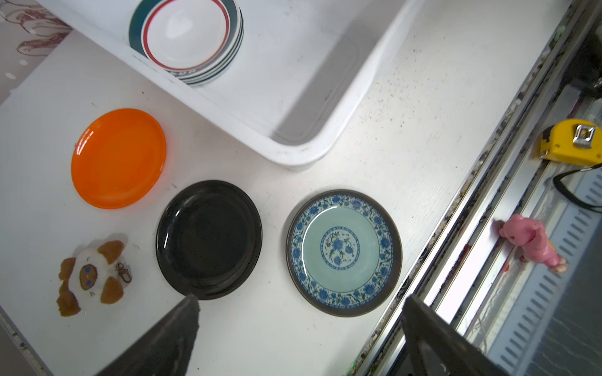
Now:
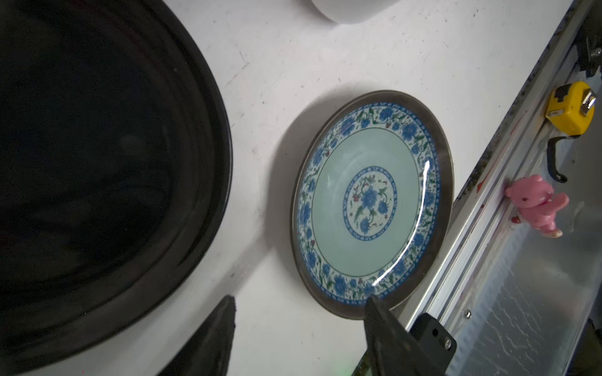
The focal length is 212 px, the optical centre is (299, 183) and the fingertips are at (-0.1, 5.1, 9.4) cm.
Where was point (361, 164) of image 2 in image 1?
[328, 226]
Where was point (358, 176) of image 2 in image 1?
[327, 232]
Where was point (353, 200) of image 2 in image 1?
[326, 246]
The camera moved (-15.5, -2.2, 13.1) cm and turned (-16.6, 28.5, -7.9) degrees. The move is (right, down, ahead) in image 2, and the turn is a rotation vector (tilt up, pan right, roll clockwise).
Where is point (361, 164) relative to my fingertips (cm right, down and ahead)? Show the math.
In image 1: (328, 226)
Lens distortion: small
Without the rotation = (328, 226) rotated by (16.6, -28.5, 7.9) degrees = (217, 160)
Disparity in x = 217 - 361 = -144 px
Pixels from centre = 217 - 299 = -82 px
Depth = (focal length · move right - pixels from centre · move ahead) / disparity = (212 · (-15.5) - (-82) · 13.1) / (-144) = (-3286 - (-1074.2)) / (-144) = -2211.8 / (-144) = 15.4 cm
Right of the camera = (x - centre x) · depth / focal length = (361 - 299) · 15.4 / 212 = 4.5 cm
Down from the camera = (y - centre y) · depth / focal length = (164 - 183) · 15.4 / 212 = -1.4 cm
Offset = (right, down, depth) - fingertips = (4.5, -1.4, 15.4) - (-0.1, 5.1, 9.4) = (4.6, -6.5, 6.0) cm
Is that point where the fingertips would close? no
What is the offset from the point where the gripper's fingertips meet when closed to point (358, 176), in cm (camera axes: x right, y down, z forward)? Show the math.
In image 1: (327, 232)
Lens distortion: small
Without the rotation = (327, 232) rotated by (16.6, -28.5, 7.9) degrees = (215, 166)
Disparity in x = 215 - 358 = -143 px
Pixels from centre = 215 - 299 = -84 px
Depth = (focal length · move right - pixels from centre · move ahead) / disparity = (212 · (-15.5) - (-84) · 13.1) / (-143) = (-3286 - (-1100.4)) / (-143) = -2185.6 / (-143) = 15.3 cm
Right of the camera = (x - centre x) · depth / focal length = (358 - 299) · 15.3 / 212 = 4.3 cm
Down from the camera = (y - centre y) · depth / focal length = (176 - 183) · 15.3 / 212 = -0.5 cm
Offset = (right, down, depth) - fingertips = (4.3, -0.5, 15.3) - (-0.1, 5.1, 9.4) = (4.4, -5.6, 5.9) cm
Is that point where the fingertips would close? no
